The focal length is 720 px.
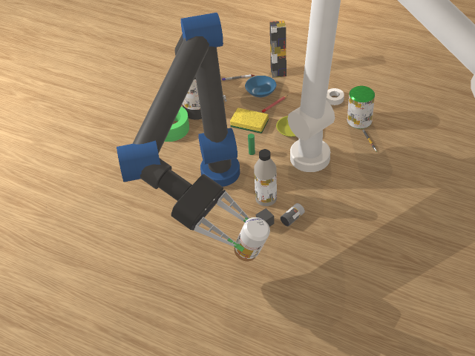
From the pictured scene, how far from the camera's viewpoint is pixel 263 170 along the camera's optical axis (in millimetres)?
1849

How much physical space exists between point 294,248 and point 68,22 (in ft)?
4.312

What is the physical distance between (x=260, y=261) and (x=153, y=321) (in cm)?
30.9

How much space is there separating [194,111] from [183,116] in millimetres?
48

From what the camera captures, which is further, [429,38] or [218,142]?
[429,38]

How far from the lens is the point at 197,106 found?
216.1 cm

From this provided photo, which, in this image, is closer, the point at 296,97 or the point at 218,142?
the point at 218,142

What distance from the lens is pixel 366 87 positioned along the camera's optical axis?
2091 mm

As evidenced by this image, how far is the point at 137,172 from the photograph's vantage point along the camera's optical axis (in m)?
1.640

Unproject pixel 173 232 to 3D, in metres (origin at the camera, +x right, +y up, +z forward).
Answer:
(-0.169, -0.144, 1.891)

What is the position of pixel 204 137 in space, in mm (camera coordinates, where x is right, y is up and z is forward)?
(-88, 108, 1920)

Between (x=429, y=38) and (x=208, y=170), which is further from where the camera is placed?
(x=429, y=38)

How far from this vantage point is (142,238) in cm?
188.2

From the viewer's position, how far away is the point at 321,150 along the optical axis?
2013 mm

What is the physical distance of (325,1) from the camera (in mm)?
1610

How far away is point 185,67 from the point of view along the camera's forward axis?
5.664 feet

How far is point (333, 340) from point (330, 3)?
76.5 cm
